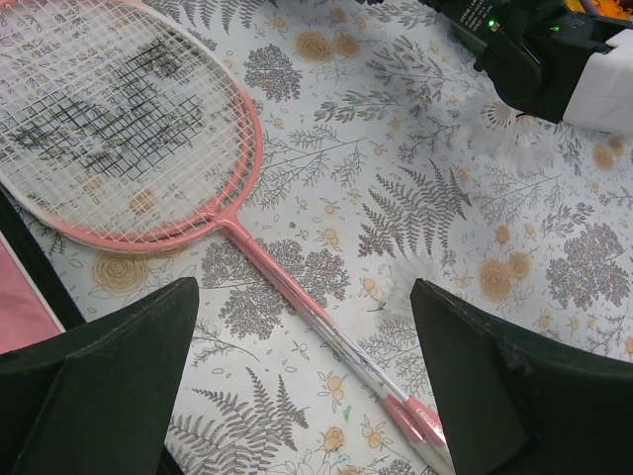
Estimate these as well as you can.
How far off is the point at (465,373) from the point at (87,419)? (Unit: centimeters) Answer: Roughly 8.9 centimeters.
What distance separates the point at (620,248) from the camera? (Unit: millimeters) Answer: The depth is 499 millimeters.
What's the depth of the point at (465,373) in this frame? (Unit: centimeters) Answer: Around 10.2 centimeters.
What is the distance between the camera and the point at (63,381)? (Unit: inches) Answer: Somewhere near 2.7 inches.
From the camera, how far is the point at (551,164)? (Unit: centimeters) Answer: Estimated at 48.9 centimeters.
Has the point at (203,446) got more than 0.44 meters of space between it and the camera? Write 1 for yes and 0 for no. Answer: 0
